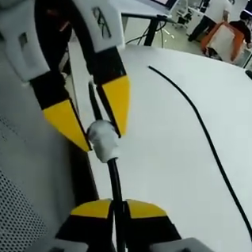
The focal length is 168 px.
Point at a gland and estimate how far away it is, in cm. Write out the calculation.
Position in the image: (103, 138)
Edges: (95, 121), (113, 159)
Size in pixels = sqrt((113 - 95)^2 + (159 - 121)^2) = 42 px
Actual size ≈ 3.1 cm
Distance from the camera = focal length * actual size / size in pixels = 168 * 3.1 / 42 = 12.4 cm
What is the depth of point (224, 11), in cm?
231.1
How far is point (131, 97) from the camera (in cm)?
36.6
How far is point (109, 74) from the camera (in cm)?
11.3
